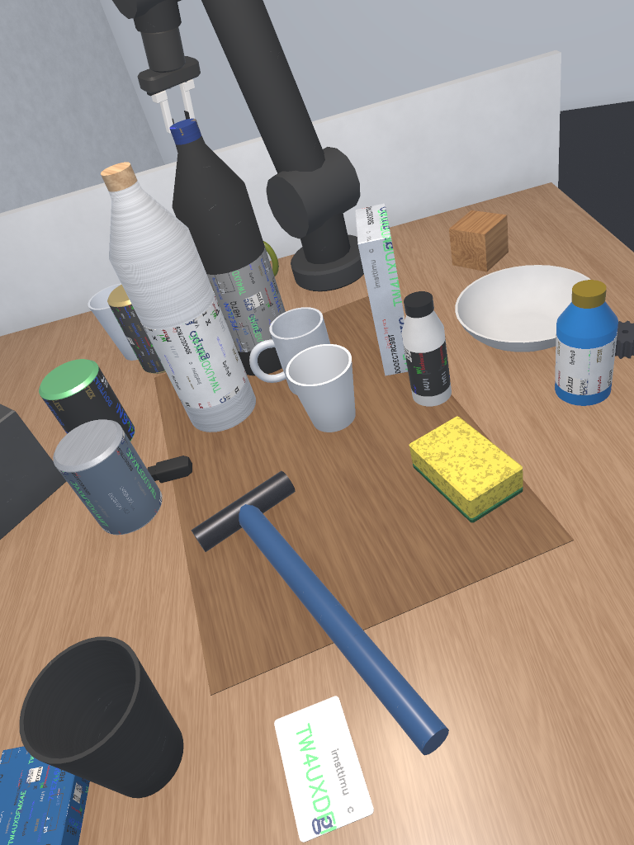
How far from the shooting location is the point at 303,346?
71.4 cm

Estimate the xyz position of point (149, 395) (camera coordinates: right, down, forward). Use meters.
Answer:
(-0.234, -0.037, 0.851)

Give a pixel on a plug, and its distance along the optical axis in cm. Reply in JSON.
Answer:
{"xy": [171, 469], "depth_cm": 69.8}

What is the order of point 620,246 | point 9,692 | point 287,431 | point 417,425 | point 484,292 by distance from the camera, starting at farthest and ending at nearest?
1. point 620,246
2. point 484,292
3. point 287,431
4. point 417,425
5. point 9,692

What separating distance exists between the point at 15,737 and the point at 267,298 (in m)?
0.523

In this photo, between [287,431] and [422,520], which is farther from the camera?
[287,431]

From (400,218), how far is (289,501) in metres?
0.618

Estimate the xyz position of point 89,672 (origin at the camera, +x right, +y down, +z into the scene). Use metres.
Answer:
(-0.169, 0.186, 0.454)

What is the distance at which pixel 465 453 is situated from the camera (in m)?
0.587

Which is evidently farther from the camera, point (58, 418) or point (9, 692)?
point (58, 418)

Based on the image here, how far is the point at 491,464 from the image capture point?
56.9 centimetres

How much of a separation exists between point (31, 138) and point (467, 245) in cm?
323.5

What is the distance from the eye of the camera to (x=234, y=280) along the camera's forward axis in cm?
72.7

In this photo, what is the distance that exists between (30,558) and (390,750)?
0.443 meters

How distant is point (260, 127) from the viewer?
2.769ft

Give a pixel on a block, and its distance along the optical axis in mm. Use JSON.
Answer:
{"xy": [479, 240], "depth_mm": 854}

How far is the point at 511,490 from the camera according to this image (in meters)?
0.569

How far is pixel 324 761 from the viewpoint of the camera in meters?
0.447

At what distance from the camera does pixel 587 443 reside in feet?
1.990
